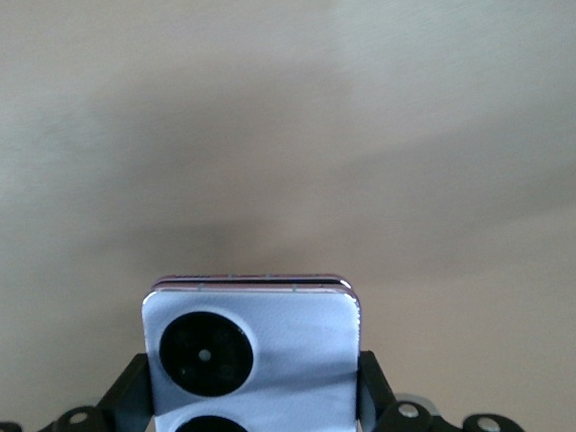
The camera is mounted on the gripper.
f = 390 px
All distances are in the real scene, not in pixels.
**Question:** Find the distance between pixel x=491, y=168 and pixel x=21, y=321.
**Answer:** 35.8 cm

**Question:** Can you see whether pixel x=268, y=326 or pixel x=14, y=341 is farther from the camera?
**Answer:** pixel x=14, y=341

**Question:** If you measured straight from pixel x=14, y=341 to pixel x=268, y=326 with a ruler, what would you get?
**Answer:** 27.9 cm

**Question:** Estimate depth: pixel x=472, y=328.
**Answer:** 28.9 cm

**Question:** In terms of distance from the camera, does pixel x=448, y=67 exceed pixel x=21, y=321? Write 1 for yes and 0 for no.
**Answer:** 0

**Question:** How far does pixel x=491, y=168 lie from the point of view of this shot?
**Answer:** 24.8 cm

